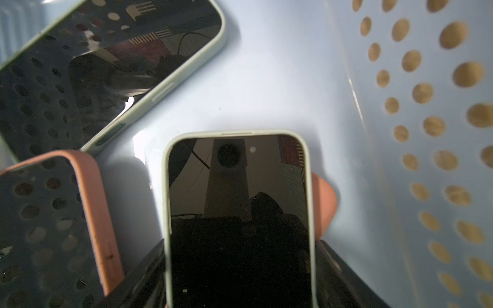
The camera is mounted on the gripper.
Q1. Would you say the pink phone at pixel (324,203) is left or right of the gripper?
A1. right

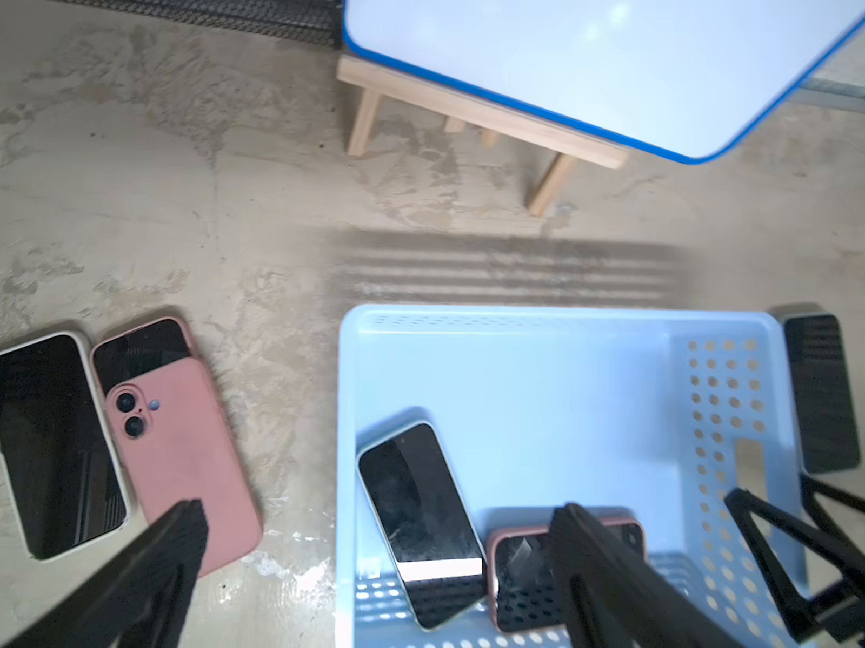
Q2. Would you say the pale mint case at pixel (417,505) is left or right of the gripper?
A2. right

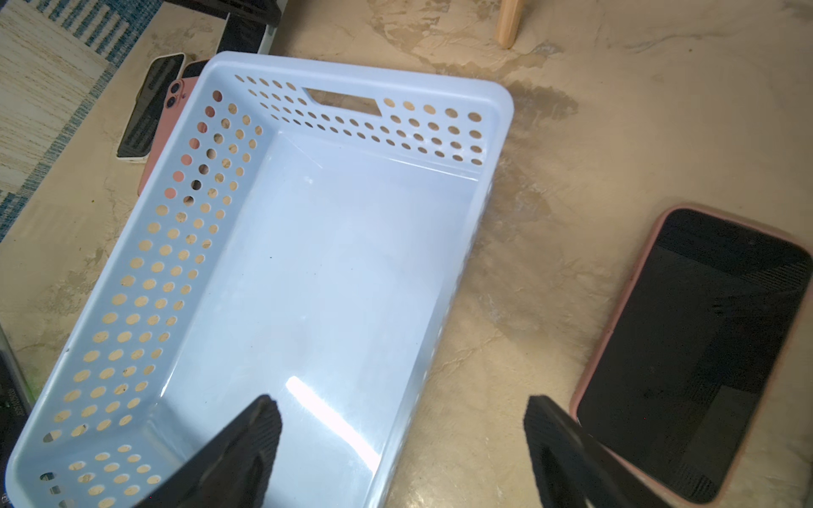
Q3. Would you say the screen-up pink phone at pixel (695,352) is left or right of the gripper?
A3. right

